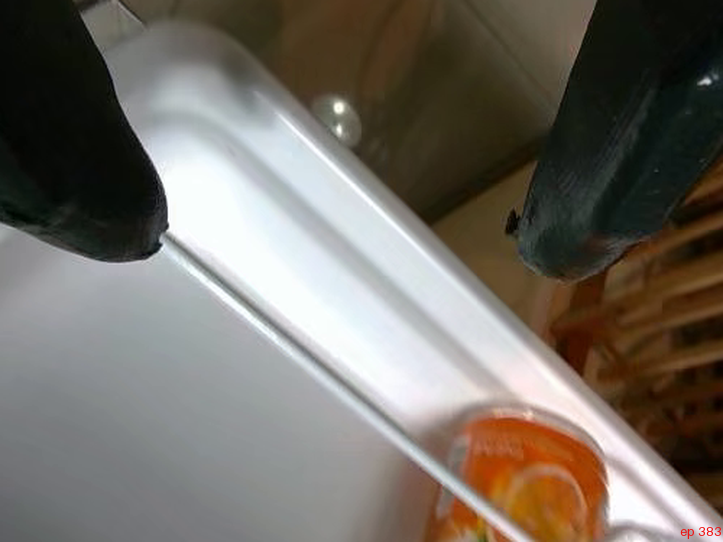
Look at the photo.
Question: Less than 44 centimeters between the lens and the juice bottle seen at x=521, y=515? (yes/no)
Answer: yes

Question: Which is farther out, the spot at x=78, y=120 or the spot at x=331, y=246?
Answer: the spot at x=331, y=246

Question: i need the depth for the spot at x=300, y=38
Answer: about 95.5 centimeters

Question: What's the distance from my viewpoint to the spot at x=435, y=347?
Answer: about 21.1 centimeters

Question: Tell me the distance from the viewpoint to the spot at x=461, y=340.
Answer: about 20.5 centimeters

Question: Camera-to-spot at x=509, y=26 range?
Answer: about 85.2 centimeters

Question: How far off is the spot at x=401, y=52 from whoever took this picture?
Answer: about 90.9 centimeters

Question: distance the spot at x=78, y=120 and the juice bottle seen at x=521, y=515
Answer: about 16.5 centimeters

